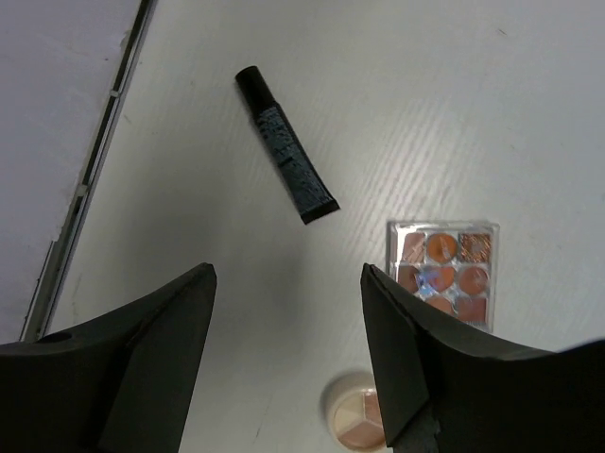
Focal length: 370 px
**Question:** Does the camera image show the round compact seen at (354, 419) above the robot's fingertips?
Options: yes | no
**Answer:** no

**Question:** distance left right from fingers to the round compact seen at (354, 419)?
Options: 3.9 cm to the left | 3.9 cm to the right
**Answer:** 3.9 cm to the right

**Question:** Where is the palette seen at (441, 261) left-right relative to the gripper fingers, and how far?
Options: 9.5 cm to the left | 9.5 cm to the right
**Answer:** 9.5 cm to the right

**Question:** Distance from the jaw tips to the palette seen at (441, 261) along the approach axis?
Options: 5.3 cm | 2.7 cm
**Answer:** 5.3 cm

